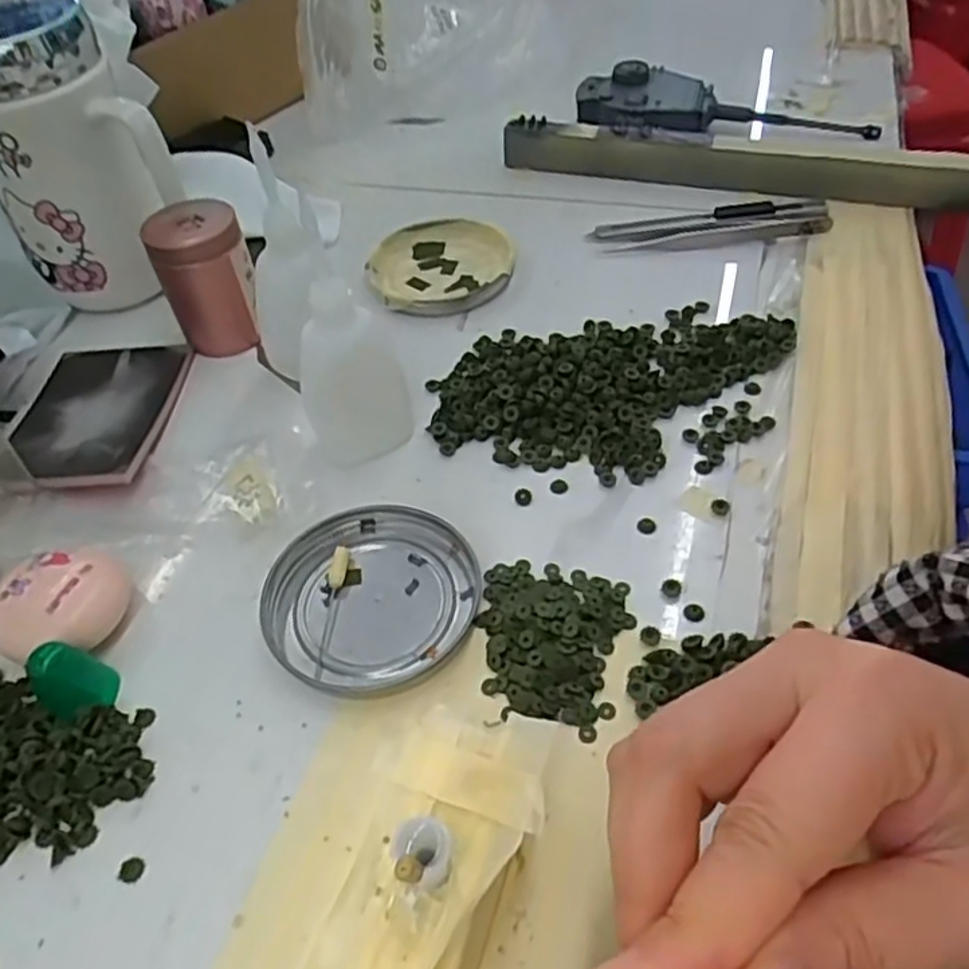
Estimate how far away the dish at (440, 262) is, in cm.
43.9
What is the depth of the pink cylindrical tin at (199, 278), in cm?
39.6
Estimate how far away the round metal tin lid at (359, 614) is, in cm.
29.8
